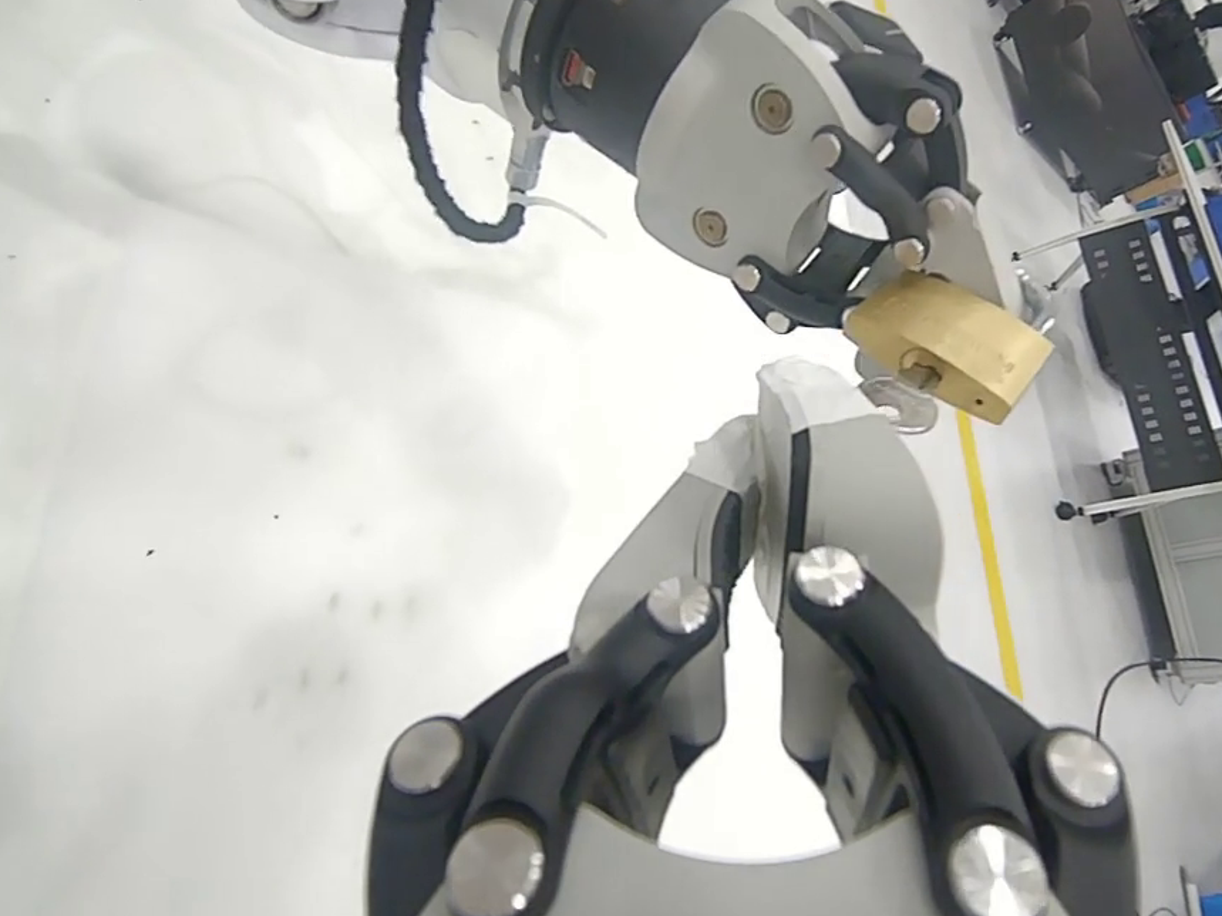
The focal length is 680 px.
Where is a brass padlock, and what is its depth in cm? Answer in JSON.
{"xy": [939, 337], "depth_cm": 17.6}
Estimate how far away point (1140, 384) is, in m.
2.453
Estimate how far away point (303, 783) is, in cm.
24.5
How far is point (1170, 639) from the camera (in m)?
2.892
